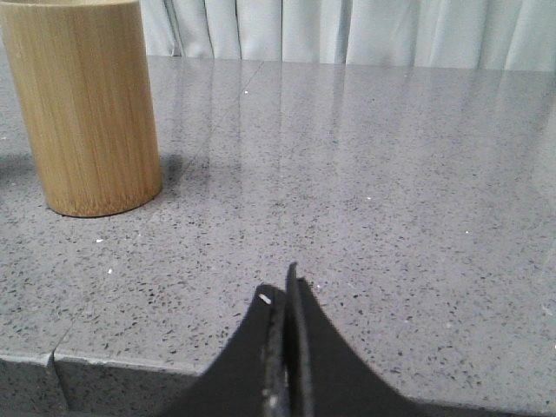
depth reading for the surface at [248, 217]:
29 centimetres
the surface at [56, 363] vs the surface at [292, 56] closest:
the surface at [56, 363]
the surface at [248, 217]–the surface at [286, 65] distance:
48 centimetres
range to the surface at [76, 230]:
27 centimetres
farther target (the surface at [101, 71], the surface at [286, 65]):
the surface at [286, 65]
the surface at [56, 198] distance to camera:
28 centimetres
